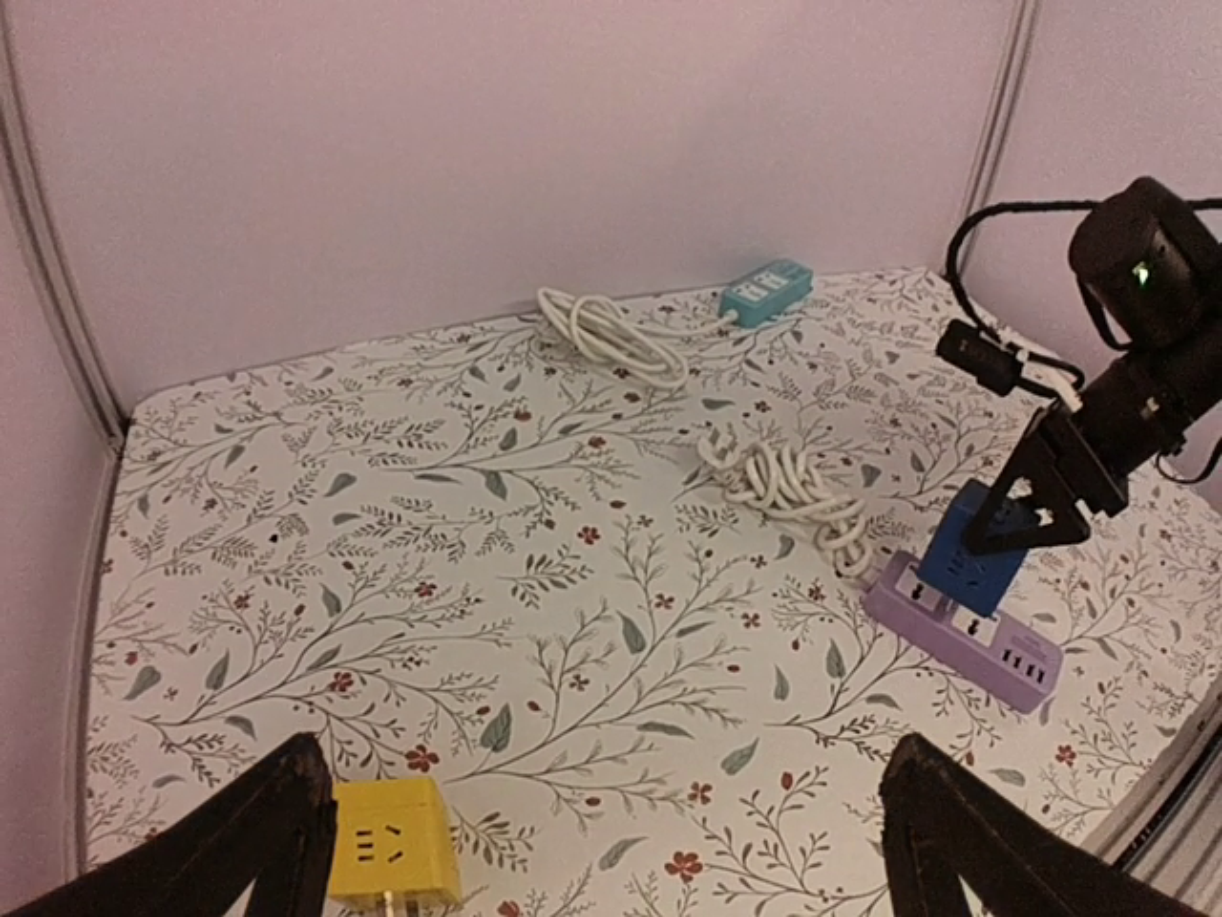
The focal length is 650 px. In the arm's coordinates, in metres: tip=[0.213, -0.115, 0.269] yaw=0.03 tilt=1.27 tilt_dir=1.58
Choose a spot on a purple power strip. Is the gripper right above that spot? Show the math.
Purple power strip: at (999, 654)
Going straight down, the gripper lands: below the image
Gap right in the image: about 0.292 m
Gap up in the image: about 0.154 m
Image right, in the arm's axes = (cos(yaw), sin(yaw)) = (cos(0.03), sin(0.03)) = (1.000, 0.030)
Image up, in the arm's axes = (-sin(yaw), cos(yaw)) = (-0.030, 1.000)
Move = gap right * image right + gap up * image up = 0.292 * (1.000, 0.030) + 0.154 * (-0.030, 1.000) = (0.287, 0.163) m
New position = tip + move = (0.213, -0.115) + (0.287, 0.163) = (0.500, 0.048) m
Distance to move = sqrt(0.287^2 + 0.163^2) = 0.330 m
Lined up (within 0.02 m)? 0.330 >= 0.02, so no
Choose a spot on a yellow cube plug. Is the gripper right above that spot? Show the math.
Yellow cube plug: at (392, 841)
Going straight down, the gripper lands: below the image
Gap right in the image: about -0.084 m
Gap up in the image: about 0.033 m
Image right, in the arm's axes = (cos(yaw), sin(yaw)) = (cos(0.03), sin(0.03)) = (1.000, 0.030)
Image up, in the arm's axes = (-sin(yaw), cos(yaw)) = (-0.030, 1.000)
Move = gap right * image right + gap up * image up = -0.084 * (1.000, 0.030) + 0.033 * (-0.030, 1.000) = (-0.085, 0.030) m
New position = tip + move = (0.213, -0.115) + (-0.085, 0.030) = (0.128, -0.085) m
Distance to move = sqrt((-0.085)^2 + 0.030^2) = 0.090 m
Lined up (within 0.02 m)? 0.090 >= 0.02, so no
